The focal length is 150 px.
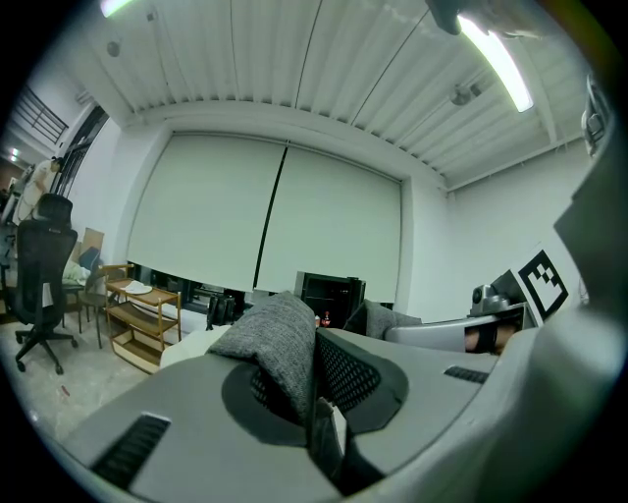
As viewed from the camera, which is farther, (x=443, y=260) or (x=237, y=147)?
(x=443, y=260)

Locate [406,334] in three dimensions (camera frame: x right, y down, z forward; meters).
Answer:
(0.086, 0.077, 0.114)

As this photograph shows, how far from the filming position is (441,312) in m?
1.731

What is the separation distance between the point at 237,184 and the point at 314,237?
1.026 m

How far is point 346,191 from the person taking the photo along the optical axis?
1727 millimetres

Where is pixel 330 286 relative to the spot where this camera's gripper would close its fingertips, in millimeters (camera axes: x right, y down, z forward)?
(107, 199, 948)

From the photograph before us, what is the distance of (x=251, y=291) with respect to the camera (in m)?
1.376

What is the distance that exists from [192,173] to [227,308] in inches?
61.46

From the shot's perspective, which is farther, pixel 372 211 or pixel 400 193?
pixel 400 193

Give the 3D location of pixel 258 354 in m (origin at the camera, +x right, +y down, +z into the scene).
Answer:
(-0.027, 0.050, 0.062)

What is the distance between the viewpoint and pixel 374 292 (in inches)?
66.64

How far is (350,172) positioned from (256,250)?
1.508m

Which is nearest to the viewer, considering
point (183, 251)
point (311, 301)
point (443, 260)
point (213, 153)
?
point (311, 301)

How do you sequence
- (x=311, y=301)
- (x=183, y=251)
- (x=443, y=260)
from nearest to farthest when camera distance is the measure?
(x=311, y=301) → (x=183, y=251) → (x=443, y=260)

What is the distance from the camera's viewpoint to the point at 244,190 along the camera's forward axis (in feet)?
4.731

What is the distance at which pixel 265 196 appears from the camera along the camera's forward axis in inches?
58.56

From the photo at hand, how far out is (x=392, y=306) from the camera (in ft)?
5.861

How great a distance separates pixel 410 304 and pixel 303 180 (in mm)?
1971

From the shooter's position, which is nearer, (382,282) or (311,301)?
(311,301)

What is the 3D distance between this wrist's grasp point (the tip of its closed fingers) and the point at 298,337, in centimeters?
2.6

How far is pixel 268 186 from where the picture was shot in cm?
150.4

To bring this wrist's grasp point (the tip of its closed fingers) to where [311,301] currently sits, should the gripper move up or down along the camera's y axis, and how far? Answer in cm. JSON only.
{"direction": "down", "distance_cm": 29.8}

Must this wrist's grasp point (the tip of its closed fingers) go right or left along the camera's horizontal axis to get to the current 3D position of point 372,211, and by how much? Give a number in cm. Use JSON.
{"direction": "right", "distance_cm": 73.4}

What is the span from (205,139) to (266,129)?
0.818 metres

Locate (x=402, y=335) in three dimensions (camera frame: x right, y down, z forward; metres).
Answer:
(0.083, 0.078, 0.116)

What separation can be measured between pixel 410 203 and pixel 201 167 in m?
2.699

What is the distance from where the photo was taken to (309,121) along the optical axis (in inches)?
55.72
